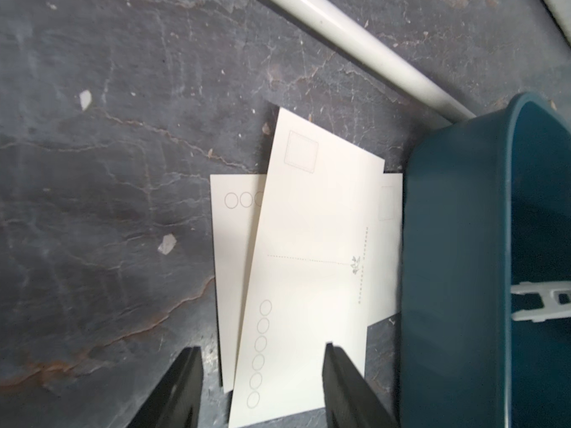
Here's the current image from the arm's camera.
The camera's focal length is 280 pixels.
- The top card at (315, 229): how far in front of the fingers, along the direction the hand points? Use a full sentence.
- The forward offset of the top card from the gripper's fingertips along the approach axis is 7.2 cm.
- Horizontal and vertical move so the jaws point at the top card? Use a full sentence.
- Pointing the fingers straight at the top card calls for a shift of 3.1 cm right and 0.5 cm up.
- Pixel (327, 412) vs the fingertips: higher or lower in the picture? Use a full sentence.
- Pixel (327, 412) is lower in the picture.
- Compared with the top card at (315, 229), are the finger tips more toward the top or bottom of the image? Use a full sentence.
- The finger tips are closer to the bottom edge than the top card at (315, 229).
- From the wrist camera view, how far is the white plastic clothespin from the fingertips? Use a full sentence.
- Measured at the fingertips, my distance to the white plastic clothespin is 22.4 cm.
